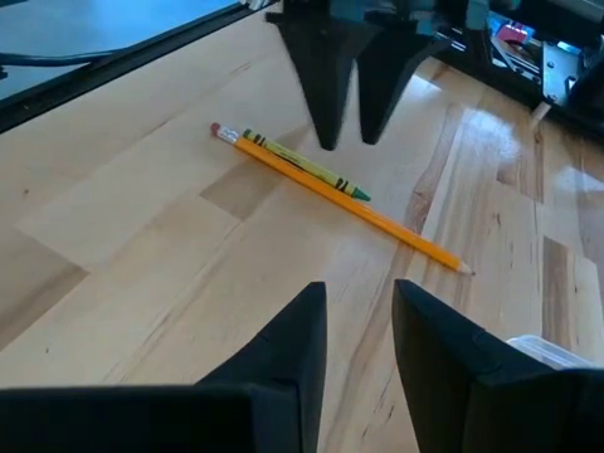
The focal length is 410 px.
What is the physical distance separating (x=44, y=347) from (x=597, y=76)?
0.524m

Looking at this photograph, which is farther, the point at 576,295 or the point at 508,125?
the point at 508,125

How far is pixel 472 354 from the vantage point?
0.210 ft

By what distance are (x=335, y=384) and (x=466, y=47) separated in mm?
412

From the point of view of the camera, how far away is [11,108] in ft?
0.755

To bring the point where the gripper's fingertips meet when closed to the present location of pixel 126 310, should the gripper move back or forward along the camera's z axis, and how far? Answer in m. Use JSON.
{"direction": "forward", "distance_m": 0.068}

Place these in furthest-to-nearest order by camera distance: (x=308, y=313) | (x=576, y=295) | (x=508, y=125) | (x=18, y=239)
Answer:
(x=508, y=125) > (x=576, y=295) > (x=18, y=239) > (x=308, y=313)

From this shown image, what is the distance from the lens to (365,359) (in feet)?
0.630

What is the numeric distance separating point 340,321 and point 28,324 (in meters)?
0.132

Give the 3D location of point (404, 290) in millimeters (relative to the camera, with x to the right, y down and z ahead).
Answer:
(24, 15, 96)

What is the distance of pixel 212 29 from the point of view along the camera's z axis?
0.358 metres

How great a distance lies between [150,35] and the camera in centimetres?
32.1

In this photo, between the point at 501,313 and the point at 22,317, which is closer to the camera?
the point at 22,317

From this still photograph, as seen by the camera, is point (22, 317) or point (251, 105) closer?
point (22, 317)

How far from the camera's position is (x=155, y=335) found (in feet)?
0.568

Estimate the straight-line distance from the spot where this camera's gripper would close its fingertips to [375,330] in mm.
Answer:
103

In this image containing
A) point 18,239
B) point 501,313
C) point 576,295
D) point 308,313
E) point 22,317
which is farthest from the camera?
point 576,295

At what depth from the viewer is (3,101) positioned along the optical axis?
22.9 cm

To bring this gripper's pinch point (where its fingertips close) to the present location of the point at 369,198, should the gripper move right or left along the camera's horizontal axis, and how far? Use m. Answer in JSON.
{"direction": "right", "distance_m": 0.029}

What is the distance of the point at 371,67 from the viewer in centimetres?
25.8

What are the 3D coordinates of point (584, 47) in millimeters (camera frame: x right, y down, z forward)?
(397, -252, 557)

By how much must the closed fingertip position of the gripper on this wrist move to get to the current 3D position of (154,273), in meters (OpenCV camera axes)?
(-0.083, 0.003, 0.083)

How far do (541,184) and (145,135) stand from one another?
0.316m

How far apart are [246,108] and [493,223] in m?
0.196

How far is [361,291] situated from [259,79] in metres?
0.196

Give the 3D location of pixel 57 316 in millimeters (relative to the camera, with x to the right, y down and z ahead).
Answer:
(-98, 36, 168)

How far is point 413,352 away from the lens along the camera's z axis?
0.082 metres
